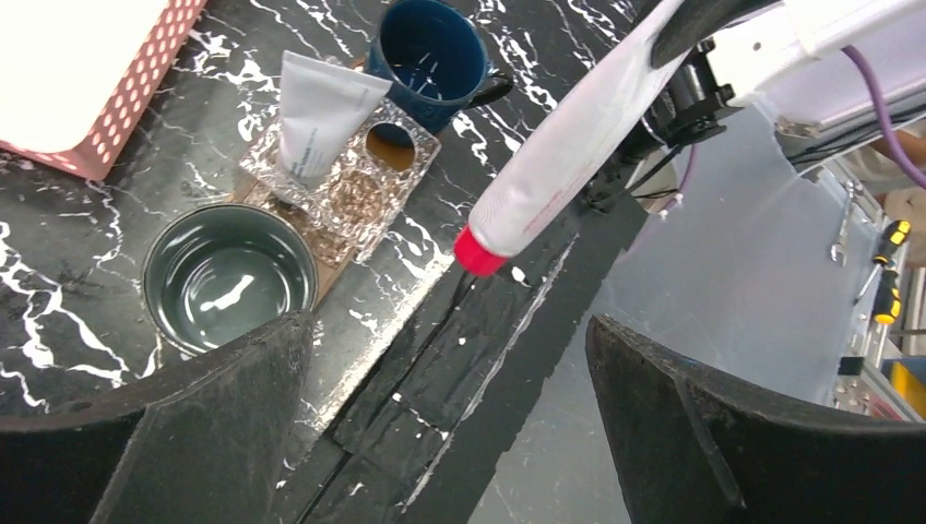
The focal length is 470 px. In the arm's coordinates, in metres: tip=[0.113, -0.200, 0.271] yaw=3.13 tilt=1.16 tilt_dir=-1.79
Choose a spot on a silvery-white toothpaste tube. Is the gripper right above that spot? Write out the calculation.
Silvery-white toothpaste tube: pixel (332, 95)
Spot straight below the gripper: (315, 356)
Error right in the picture ~ -0.030 m (as if seen from straight overhead; perspective puts the point's pixel right of the landing spot)
Error up in the picture ~ 0.112 m
Picture right, in the arm's axes = (cos(yaw), sin(yaw)) = (cos(3.13), sin(3.13)) = (-1.000, 0.012)
Picture up, in the arm's axes = (-sin(yaw), cos(yaw)) = (-0.012, -1.000)
Move = error right * picture right + error up * picture up = -0.030 * (-1.000, 0.012) + 0.112 * (-0.012, -1.000) = (0.029, -0.112) m
Target = tip + move = (0.113, -0.200) + (0.029, -0.112) = (0.142, -0.312) m
Distance to move = sqrt(0.029**2 + (-0.112)**2) = 0.116 m
Lined up (within 0.02 m)? 0.116 >= 0.02, so no
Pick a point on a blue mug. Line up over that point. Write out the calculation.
Blue mug: pixel (429, 55)
Spot straight below the gripper: (315, 356)
Error right in the picture ~ 0.068 m
Error up in the picture ~ 0.255 m
Picture right, in the arm's axes = (cos(yaw), sin(yaw)) = (cos(3.13), sin(3.13)) = (-1.000, 0.012)
Picture up, in the arm's axes = (-sin(yaw), cos(yaw)) = (-0.012, -1.000)
Move = error right * picture right + error up * picture up = 0.068 * (-1.000, 0.012) + 0.255 * (-0.012, -1.000) = (-0.071, -0.254) m
Target = tip + move = (0.113, -0.200) + (-0.071, -0.254) = (0.042, -0.454) m
Distance to move = sqrt((-0.071)**2 + (-0.254)**2) = 0.264 m
Lined up before the move (within 0.02 m)? 0.264 >= 0.02, so no
